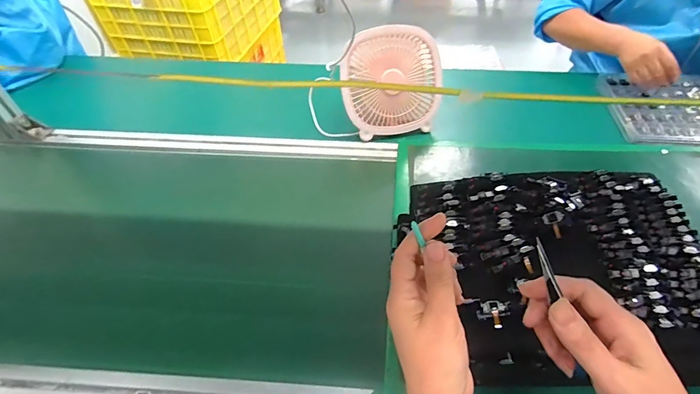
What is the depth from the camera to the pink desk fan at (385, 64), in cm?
75.9
